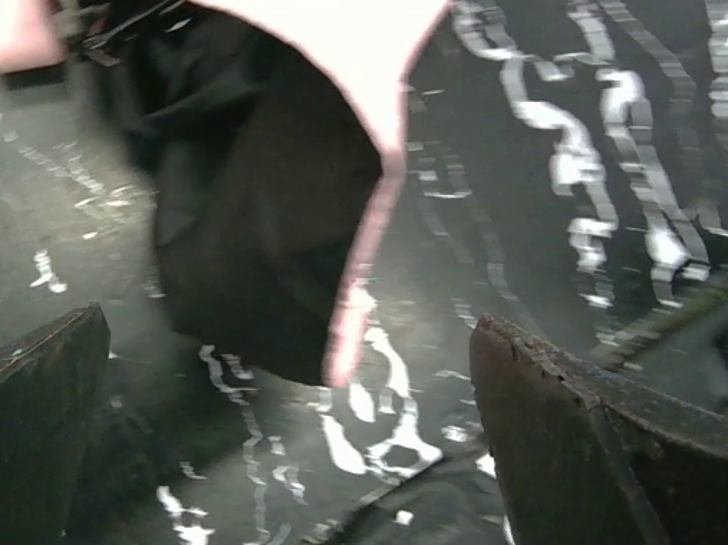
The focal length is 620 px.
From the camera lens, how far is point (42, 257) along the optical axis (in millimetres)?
207

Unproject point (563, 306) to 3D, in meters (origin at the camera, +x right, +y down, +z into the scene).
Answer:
(0.086, 0.015, 0.283)

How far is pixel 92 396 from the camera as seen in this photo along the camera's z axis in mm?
133

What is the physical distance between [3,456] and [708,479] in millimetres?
95

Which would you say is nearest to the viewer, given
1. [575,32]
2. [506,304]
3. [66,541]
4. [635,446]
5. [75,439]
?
[635,446]

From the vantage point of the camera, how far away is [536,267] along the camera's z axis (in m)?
0.28

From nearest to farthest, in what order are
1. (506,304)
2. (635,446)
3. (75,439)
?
(635,446) < (75,439) < (506,304)

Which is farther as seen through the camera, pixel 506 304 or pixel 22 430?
pixel 506 304

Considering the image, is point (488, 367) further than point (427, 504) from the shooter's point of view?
No

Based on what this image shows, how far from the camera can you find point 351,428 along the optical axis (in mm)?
245

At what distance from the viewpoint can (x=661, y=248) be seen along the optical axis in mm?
304

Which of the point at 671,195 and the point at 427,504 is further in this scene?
the point at 671,195

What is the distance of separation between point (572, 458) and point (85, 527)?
7.07 inches

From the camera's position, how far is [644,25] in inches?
12.15

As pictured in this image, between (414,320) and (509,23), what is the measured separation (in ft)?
0.46

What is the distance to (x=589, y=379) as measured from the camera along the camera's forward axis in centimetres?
10.6

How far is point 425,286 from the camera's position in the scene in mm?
260

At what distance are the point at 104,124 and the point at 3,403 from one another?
15.1cm

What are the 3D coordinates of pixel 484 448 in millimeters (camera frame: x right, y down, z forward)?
(49, 73, 266)

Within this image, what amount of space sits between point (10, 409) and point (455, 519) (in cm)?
20.6

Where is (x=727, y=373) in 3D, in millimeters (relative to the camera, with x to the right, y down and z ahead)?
(170, 47, 313)

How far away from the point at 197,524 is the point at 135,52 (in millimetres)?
167

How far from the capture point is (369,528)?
247mm
